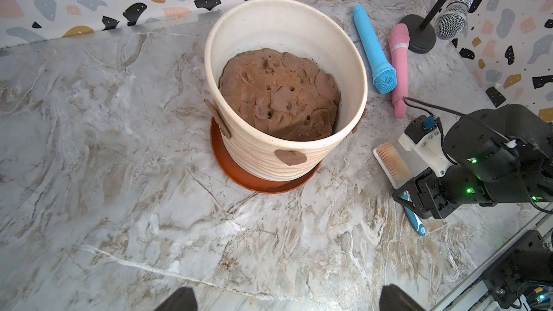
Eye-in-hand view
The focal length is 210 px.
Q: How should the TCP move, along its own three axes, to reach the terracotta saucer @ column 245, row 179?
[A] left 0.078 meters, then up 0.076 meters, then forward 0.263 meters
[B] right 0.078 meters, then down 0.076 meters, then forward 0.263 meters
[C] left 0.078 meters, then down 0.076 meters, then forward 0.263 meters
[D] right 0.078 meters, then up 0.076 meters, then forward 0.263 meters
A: [C] left 0.078 meters, then down 0.076 meters, then forward 0.263 meters
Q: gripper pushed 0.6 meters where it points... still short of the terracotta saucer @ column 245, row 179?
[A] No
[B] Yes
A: [A] No
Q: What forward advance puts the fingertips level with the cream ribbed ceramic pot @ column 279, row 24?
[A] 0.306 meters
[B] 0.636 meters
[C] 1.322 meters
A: [A] 0.306 meters
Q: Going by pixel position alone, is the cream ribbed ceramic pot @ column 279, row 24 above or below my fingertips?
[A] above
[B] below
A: [A] above
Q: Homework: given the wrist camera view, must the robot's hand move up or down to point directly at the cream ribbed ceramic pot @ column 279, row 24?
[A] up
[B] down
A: [A] up
